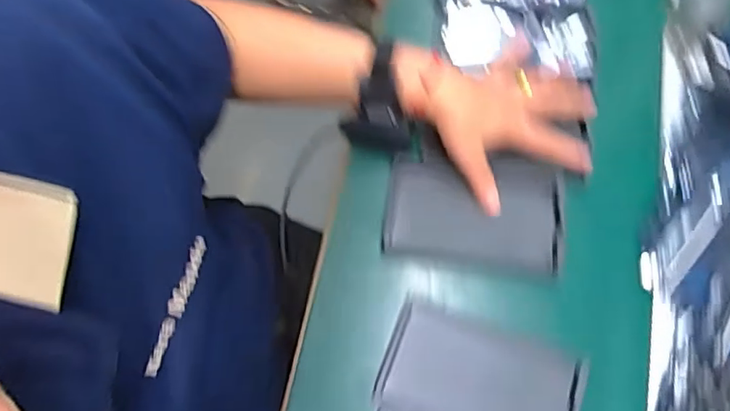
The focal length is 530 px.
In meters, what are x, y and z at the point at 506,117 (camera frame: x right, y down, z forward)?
(0.129, -0.080, 0.485)

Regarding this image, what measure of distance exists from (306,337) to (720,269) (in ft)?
1.165

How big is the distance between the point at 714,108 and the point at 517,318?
281 mm

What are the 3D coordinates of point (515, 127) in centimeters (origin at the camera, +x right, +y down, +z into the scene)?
(13.7, -7.1, 48.7)

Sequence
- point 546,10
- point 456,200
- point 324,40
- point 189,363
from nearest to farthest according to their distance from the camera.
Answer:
point 189,363 → point 324,40 → point 456,200 → point 546,10

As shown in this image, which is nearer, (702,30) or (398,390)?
(398,390)

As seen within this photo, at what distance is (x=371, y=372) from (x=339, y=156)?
20.2 centimetres

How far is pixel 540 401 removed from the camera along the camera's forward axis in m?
0.442

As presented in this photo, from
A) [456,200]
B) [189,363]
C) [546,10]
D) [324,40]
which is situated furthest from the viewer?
[546,10]

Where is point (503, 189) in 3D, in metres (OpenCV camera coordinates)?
(0.130, -0.015, 0.500)

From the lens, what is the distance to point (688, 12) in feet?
1.758

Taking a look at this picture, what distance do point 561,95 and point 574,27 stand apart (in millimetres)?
94

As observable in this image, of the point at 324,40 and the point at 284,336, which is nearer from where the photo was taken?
the point at 324,40

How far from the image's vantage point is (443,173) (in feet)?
1.667

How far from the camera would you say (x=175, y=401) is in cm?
29.5

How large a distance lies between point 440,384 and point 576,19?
0.388m

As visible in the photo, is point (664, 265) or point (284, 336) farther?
point (284, 336)

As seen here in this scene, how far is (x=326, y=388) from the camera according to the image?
1.505ft

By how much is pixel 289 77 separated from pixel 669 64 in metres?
0.388

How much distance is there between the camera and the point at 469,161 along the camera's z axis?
0.475 metres

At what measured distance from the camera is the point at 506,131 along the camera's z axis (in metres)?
0.483

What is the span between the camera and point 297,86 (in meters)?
0.470

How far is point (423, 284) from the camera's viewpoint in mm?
478
